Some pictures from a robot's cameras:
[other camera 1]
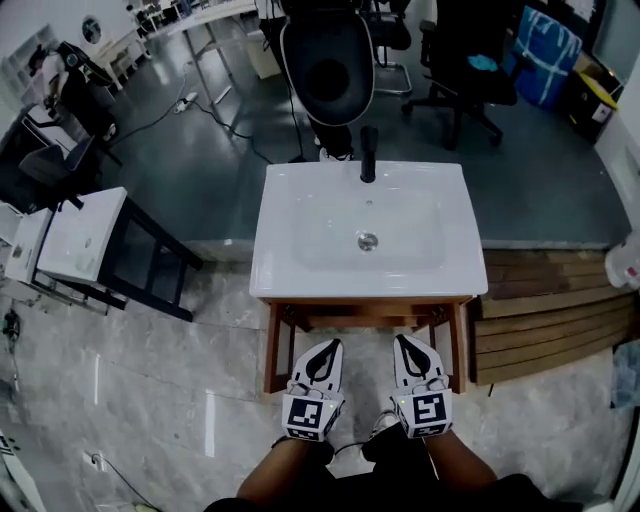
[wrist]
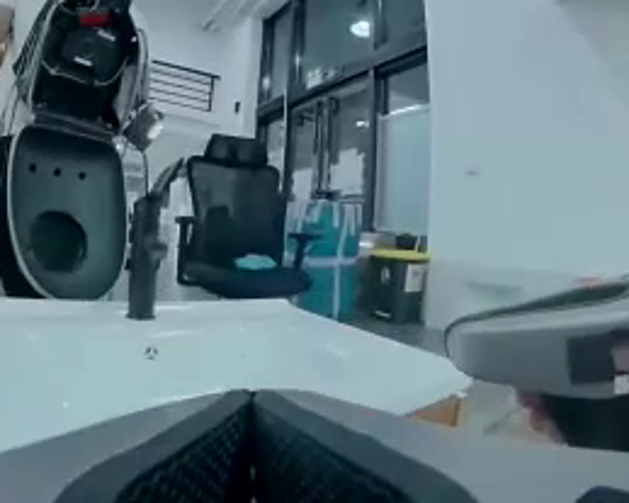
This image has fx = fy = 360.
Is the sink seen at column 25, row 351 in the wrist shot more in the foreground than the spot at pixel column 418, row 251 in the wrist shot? Yes.
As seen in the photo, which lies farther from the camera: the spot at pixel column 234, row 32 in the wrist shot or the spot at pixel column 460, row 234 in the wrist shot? spot at pixel column 234, row 32 in the wrist shot
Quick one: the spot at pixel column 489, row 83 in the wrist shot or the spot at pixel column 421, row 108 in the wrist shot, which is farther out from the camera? spot at pixel column 421, row 108 in the wrist shot
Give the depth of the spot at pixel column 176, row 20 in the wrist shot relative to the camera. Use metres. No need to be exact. 5.5
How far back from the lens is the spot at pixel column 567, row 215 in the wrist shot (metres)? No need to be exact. 2.3
